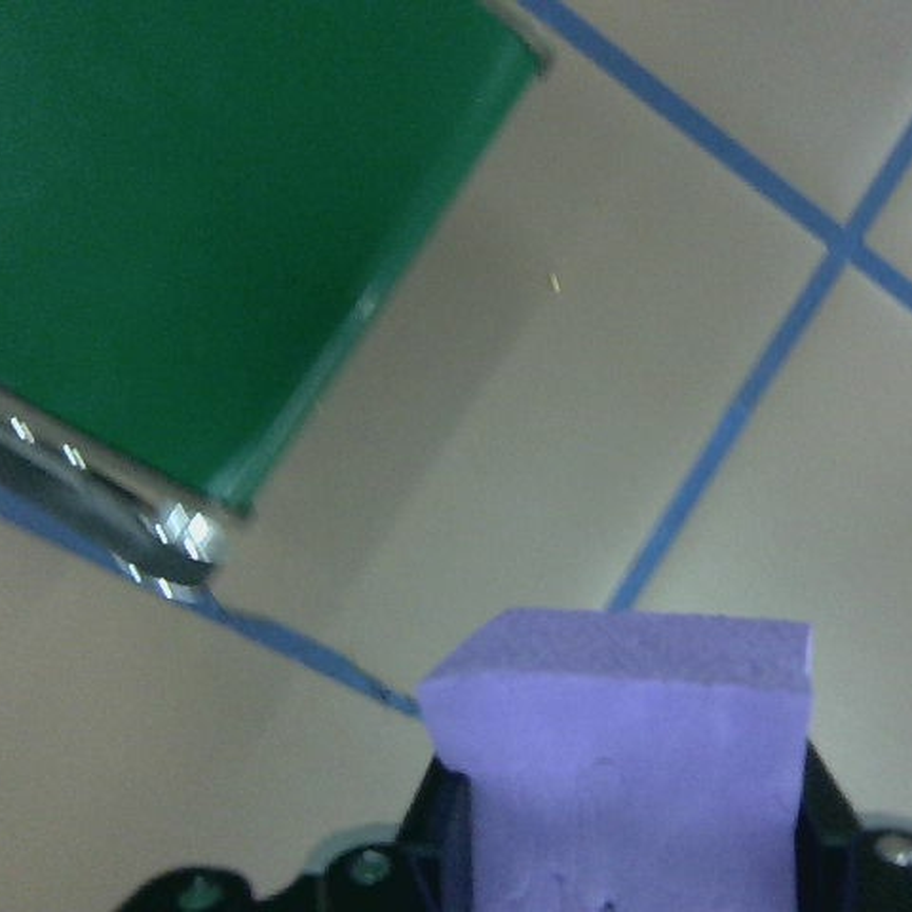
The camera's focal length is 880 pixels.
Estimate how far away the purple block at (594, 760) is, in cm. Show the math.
Actual span ≈ 5.5 cm
Endpoints: (443, 760), (802, 760)
Apparent span = 802 − 443 = 359 px
Depth = focal length × actual span ÷ apparent span = 880 × 5.5 ÷ 359 = 13.5 cm
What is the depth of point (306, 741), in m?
0.327
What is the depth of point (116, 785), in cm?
31.2
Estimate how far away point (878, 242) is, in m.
0.353
